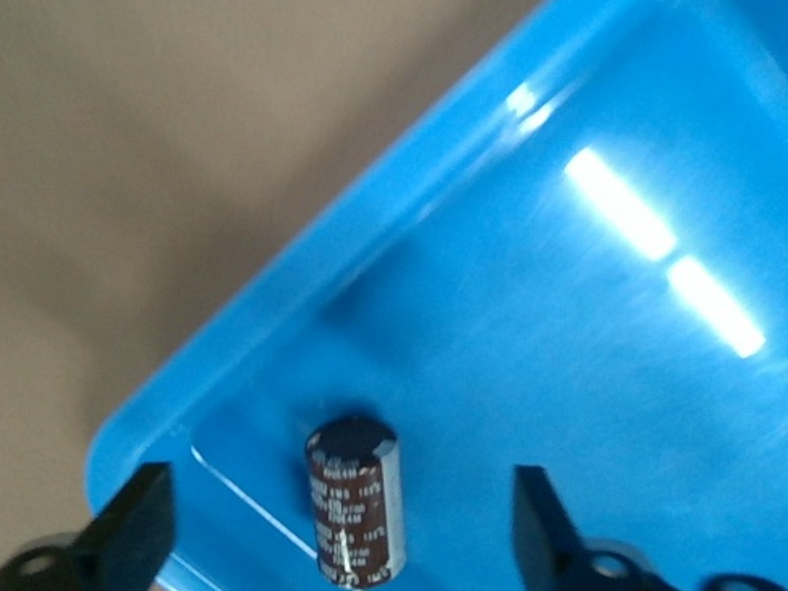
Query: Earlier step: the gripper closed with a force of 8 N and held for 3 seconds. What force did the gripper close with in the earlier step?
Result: The gripper closed with a force of 8 N.
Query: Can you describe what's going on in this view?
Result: A shiny blue plastic tray sits at an angle, with a dark brown cylindrical capacitor lying near its corner. Two dark gripper fingers reach in from the bottom edge, and bright lights reflect off the tray.
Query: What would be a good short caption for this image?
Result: Brown capacitor in a blue tray
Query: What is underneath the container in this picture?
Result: It rests on a plain tan or brownish surface.
Query: Say the depth of the electrolytic capacitor at <353, 502>.
Result: roughly 19.5 cm
